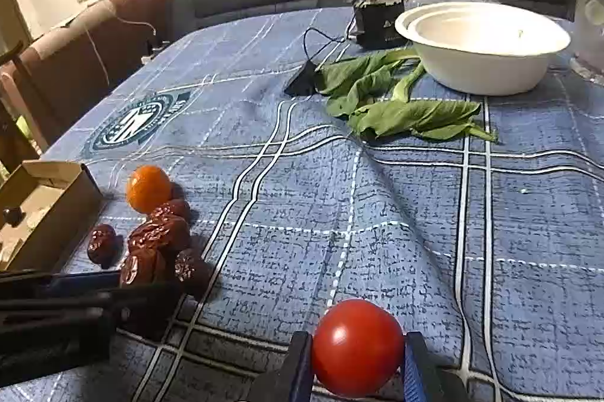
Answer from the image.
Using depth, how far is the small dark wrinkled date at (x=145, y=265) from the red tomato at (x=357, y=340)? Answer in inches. 5.2
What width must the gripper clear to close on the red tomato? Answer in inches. 1.1
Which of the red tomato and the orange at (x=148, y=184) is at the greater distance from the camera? orange
